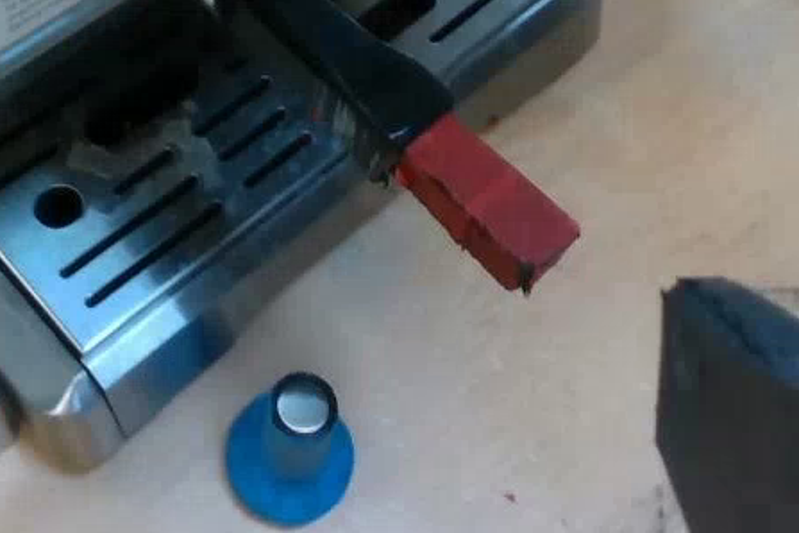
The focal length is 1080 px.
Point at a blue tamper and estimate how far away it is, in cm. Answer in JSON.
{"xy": [290, 446], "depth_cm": 37.7}
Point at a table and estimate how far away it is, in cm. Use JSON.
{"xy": [683, 122], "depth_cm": 53.2}
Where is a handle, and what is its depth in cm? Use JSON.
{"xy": [338, 52], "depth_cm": 29.7}
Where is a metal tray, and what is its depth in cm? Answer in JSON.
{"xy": [131, 229], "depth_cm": 42.1}
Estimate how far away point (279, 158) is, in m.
0.442
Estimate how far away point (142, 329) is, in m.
0.402
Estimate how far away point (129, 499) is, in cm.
42.3
